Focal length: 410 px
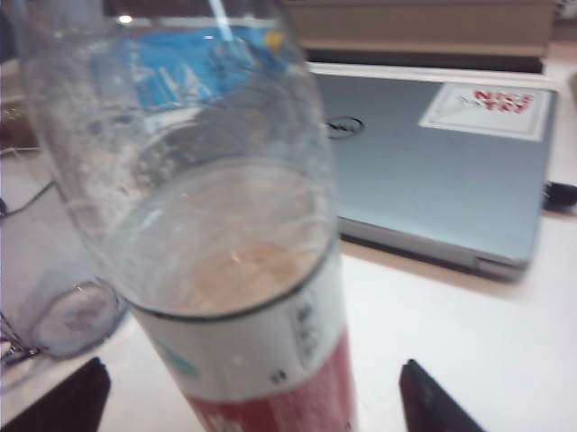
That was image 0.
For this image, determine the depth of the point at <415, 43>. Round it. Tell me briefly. I'd say 55 cm.
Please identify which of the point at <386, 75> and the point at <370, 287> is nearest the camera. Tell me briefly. The point at <370, 287>, by the look of it.
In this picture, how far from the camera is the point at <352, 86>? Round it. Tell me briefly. About 43 cm.
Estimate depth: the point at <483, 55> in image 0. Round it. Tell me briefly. Roughly 50 cm from the viewpoint.
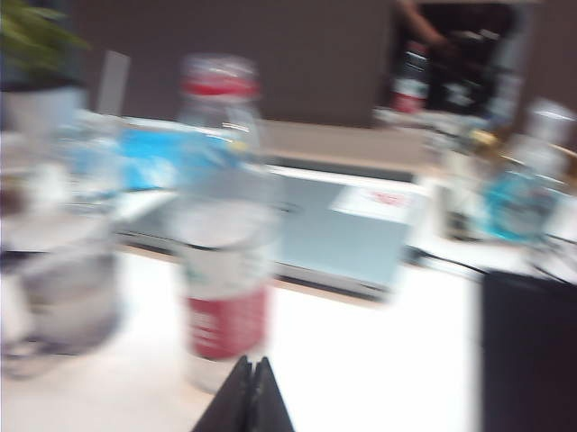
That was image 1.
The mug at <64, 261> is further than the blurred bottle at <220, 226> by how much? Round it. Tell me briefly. The gap is 6 cm.
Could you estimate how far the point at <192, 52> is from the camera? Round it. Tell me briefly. The camera is 81 cm from the point at <192, 52>.
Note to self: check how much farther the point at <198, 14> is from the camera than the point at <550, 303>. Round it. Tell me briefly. Something like 39 cm.
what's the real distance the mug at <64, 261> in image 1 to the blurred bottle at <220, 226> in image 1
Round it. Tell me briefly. Close to 13 cm.
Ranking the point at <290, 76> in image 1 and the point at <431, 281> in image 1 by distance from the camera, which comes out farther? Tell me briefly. Farther: the point at <290, 76> in image 1
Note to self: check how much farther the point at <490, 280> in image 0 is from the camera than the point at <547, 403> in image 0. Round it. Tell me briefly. 6 cm, approximately.
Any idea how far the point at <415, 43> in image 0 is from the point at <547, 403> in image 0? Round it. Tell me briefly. Roughly 49 cm.
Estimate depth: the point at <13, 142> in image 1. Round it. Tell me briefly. The camera is 84 cm from the point at <13, 142> in image 1.
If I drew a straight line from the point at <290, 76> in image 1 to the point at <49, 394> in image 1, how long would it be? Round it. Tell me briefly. I'd say 62 cm.
